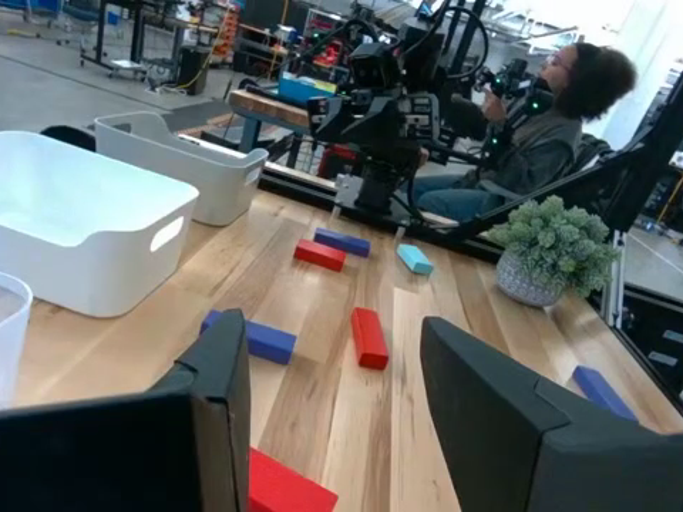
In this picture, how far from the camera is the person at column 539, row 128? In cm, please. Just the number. 177.0
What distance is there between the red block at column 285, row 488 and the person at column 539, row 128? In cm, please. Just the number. 182.3
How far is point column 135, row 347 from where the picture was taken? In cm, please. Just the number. 33.4
